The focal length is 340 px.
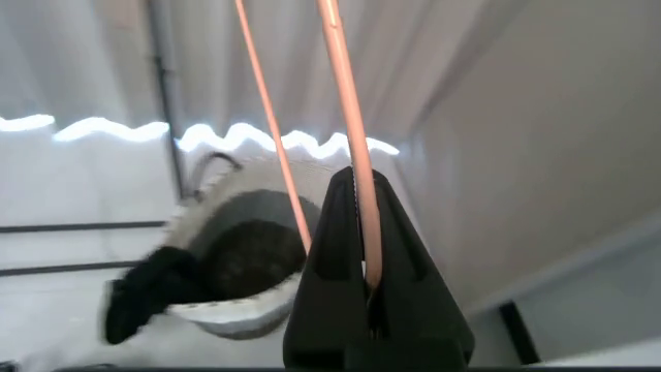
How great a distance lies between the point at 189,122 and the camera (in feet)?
4.454

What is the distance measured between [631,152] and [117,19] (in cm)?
148.7

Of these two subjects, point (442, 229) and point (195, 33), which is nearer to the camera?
point (195, 33)

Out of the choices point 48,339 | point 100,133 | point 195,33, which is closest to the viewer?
point 48,339

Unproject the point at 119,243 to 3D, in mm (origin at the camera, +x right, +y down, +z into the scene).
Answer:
(-698, 193, 1105)

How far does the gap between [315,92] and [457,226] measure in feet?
2.565

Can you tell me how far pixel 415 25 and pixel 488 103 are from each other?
0.389 m

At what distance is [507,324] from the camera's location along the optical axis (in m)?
1.288

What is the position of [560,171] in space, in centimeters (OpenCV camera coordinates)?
(68.3, -4.3, 97.4)

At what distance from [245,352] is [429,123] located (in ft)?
3.838

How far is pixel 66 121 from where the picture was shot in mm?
1249

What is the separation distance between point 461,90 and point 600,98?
0.519 metres

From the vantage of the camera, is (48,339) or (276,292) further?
(48,339)

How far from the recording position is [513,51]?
1.141 metres

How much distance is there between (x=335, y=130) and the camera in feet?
5.096

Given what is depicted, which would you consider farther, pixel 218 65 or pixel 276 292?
pixel 218 65

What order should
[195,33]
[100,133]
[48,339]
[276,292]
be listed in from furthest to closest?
1. [100,133]
2. [195,33]
3. [48,339]
4. [276,292]

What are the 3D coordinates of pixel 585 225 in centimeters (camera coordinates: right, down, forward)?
(70.1, 11.0, 90.1)

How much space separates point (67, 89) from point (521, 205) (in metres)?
1.614

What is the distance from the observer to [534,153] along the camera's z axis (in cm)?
105.0

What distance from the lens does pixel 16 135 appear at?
47.09 inches

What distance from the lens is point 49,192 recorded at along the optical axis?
3.711 feet

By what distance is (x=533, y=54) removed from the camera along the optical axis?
3.527 ft
